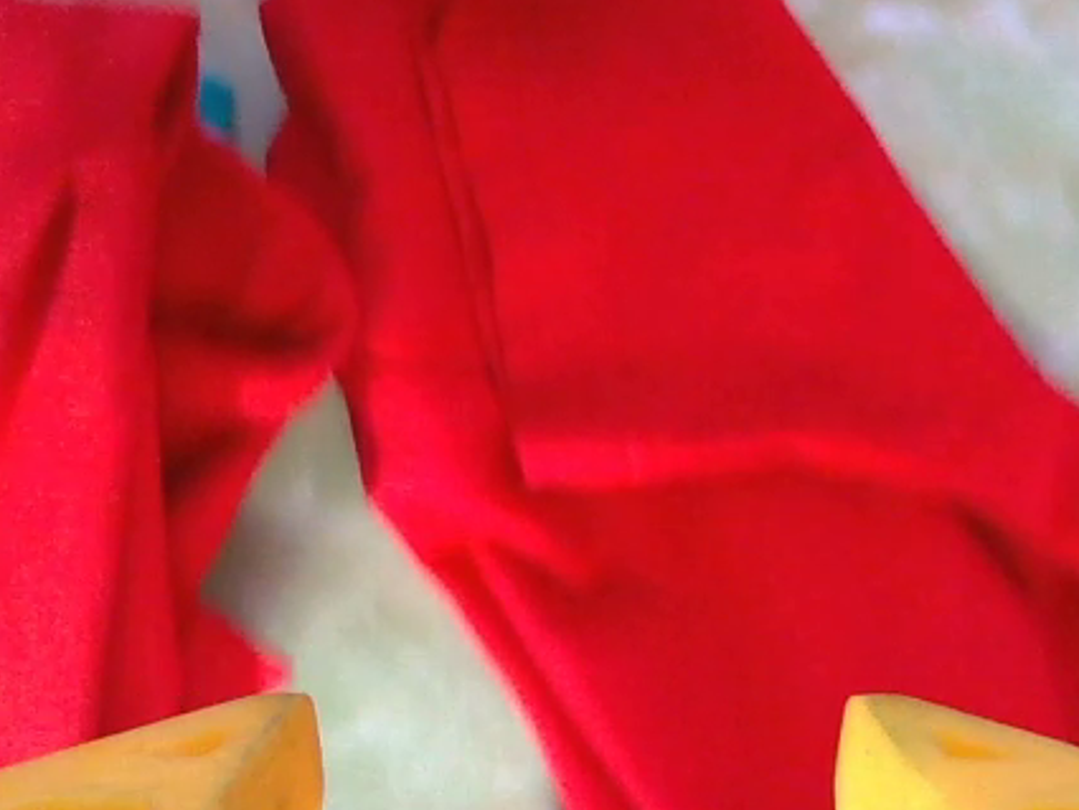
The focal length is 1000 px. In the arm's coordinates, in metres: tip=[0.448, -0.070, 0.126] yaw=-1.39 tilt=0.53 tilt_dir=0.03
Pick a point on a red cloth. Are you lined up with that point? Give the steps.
Red cloth: at (704, 427)
Where the gripper would land: (539, 540)
Gap right in the image: about 0.031 m
Gap up in the image: about 0.021 m
Image right, in the arm's axes = (cos(yaw), sin(yaw)) = (cos(-1.39), sin(-1.39)) = (0.180, -0.984)
Image up, in the arm's axes = (-sin(yaw), cos(yaw)) = (0.984, 0.180)
Move = gap right * image right + gap up * image up = 0.031 * (0.180, -0.984) + 0.021 * (0.984, 0.180) = (0.026, -0.027) m
New position = tip + move = (0.448, -0.070) + (0.026, -0.027) = (0.474, -0.097) m
Length of the move = sqrt(0.026^2 + (-0.027)^2) = 0.037 m
Lined up (within 0.02 m)? 0.037 >= 0.02, so no
